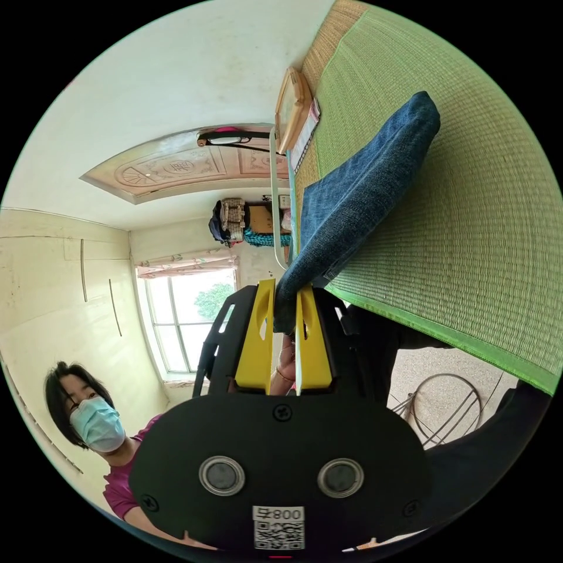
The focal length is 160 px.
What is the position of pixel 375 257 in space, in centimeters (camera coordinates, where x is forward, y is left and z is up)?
(29.4, -17.9, 5.7)

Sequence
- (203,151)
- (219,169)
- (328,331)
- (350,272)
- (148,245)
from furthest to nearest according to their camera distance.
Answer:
(148,245) > (219,169) > (203,151) > (350,272) > (328,331)

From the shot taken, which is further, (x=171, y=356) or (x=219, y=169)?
(x=171, y=356)

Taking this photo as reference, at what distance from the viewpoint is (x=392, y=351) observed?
1.168 ft

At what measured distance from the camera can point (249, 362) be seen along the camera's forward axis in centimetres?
6.6

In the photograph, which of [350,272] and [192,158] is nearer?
[350,272]

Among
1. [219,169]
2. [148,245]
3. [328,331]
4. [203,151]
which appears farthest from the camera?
[148,245]

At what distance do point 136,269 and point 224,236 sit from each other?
2.57 metres

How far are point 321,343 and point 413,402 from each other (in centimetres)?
117.4

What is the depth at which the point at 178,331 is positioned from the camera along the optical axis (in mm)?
3479

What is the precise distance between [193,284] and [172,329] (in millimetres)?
1392

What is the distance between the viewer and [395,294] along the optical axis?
0.25 m

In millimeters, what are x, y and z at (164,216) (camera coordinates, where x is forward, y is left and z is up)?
(2366, 2174, 1271)

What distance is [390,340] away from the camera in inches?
14.05

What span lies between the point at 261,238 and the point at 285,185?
0.96 meters

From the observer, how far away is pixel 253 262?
3.24 meters

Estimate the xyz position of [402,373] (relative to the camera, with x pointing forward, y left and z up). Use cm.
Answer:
(80.5, -75.9, -55.6)

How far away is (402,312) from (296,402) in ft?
0.90

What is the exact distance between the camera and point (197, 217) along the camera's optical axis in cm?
281.6

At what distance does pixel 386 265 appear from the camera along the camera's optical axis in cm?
26.7

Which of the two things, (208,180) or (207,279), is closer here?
(208,180)

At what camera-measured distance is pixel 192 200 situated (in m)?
2.02

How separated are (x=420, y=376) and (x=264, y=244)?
2.84 meters
